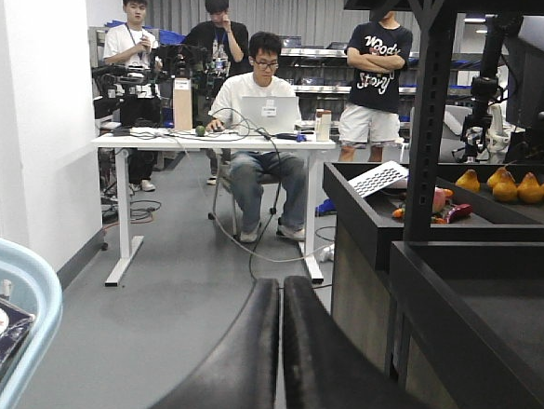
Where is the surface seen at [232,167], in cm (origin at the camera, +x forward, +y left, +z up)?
(293.9, 25.7, 23.8)

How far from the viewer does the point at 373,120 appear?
11.620 ft

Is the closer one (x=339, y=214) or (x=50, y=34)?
(x=339, y=214)

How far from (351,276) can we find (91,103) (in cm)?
199.4

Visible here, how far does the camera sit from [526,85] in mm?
1793

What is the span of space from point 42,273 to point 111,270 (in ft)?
7.913

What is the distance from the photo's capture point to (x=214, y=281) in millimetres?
2479

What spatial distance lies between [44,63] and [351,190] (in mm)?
1600

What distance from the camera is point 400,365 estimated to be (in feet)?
3.225

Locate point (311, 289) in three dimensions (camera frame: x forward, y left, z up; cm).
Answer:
(11.0, -0.9, -2.0)

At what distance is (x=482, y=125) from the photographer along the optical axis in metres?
1.904

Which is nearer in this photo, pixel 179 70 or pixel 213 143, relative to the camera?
pixel 213 143

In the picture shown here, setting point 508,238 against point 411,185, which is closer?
point 411,185

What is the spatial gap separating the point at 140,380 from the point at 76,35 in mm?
1816

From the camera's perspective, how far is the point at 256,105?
2518mm

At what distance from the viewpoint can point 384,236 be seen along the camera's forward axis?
3.325ft

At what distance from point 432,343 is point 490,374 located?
166 mm

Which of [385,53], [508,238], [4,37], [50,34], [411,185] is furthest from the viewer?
[385,53]

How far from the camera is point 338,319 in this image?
1640mm

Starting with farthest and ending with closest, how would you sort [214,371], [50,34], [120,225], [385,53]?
[385,53] > [120,225] > [50,34] > [214,371]

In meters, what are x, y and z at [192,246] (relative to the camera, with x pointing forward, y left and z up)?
(2.974, 0.515, -0.269)

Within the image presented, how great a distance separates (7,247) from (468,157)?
1940 millimetres

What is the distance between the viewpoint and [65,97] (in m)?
2.358
